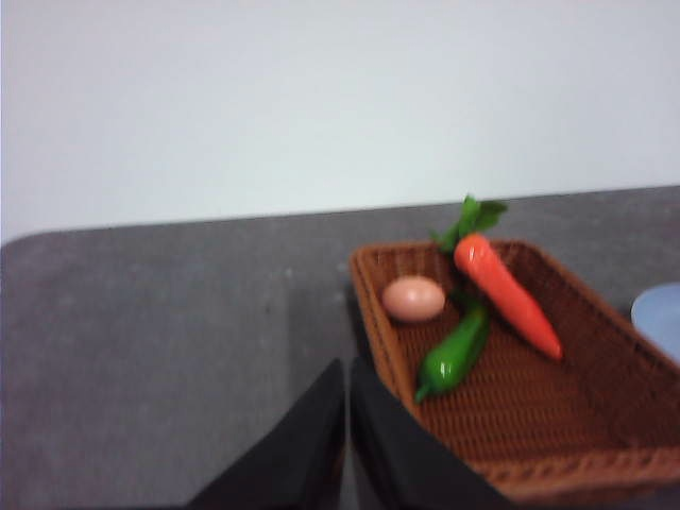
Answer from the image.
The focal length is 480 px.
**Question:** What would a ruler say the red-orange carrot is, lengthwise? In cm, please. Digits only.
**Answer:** 13.3

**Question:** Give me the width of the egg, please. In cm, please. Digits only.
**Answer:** 5.7

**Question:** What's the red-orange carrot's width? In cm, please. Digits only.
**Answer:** 3.0

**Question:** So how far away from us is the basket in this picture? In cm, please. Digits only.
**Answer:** 33.7

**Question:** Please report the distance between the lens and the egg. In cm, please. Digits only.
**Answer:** 43.6

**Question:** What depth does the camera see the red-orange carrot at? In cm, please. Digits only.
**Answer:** 45.6

